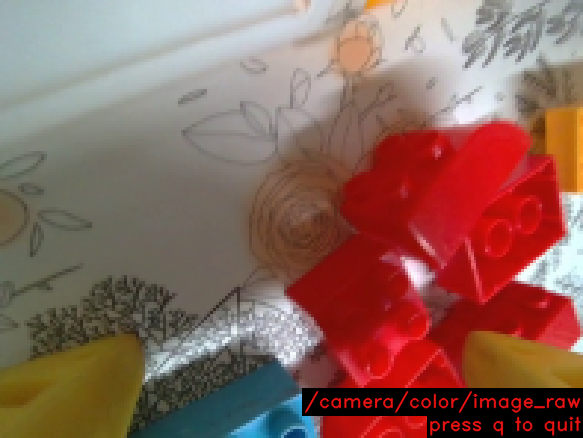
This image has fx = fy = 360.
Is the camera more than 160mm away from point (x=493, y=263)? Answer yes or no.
no

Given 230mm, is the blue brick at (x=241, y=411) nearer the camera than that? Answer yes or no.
yes

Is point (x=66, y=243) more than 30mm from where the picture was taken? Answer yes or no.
yes

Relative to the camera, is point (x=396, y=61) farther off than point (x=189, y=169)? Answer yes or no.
yes

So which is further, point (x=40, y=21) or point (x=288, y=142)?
point (x=288, y=142)

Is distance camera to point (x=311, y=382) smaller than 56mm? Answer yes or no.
no

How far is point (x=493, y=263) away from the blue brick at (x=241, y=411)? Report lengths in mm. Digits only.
93

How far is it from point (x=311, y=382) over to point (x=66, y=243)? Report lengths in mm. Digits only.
86

